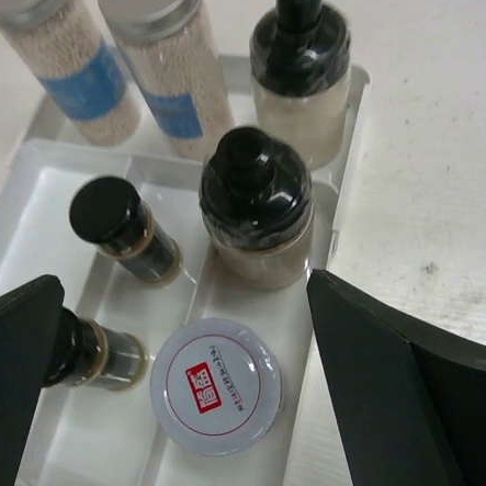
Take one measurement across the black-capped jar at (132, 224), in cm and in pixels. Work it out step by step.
Real size: about 3.7 cm
Edge pixels: (111, 257), (146, 205)
Size in pixels = sqrt((146 - 111)^2 + (257 - 205)^2) = 63 px
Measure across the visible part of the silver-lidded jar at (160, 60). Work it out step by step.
Real size: about 5.4 cm
Edge pixels: (132, 74), (210, 36)
Size in pixels = sqrt((210 - 132)^2 + (74 - 36)^2) = 87 px
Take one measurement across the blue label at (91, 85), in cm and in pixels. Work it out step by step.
Real size: about 5.6 cm
Edge pixels: (57, 105), (119, 69)
Size in pixels = sqrt((119 - 57)^2 + (105 - 69)^2) = 72 px
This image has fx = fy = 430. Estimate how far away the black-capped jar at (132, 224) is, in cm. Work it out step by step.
Depth = focal length * real size / size in pixels = 430 * 3.7 / 63 = 25.3 cm
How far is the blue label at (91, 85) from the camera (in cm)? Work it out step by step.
Depth = focal length * real size / size in pixels = 430 * 5.6 / 72 = 33.4 cm
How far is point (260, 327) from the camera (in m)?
0.298
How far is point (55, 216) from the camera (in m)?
0.370
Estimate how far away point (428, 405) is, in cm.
7.1
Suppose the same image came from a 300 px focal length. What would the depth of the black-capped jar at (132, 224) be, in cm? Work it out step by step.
Depth = focal length * real size / size in pixels = 300 * 3.7 / 63 = 17.6 cm
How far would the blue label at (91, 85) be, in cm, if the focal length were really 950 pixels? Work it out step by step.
Depth = focal length * real size / size in pixels = 950 * 5.6 / 72 = 73.9 cm
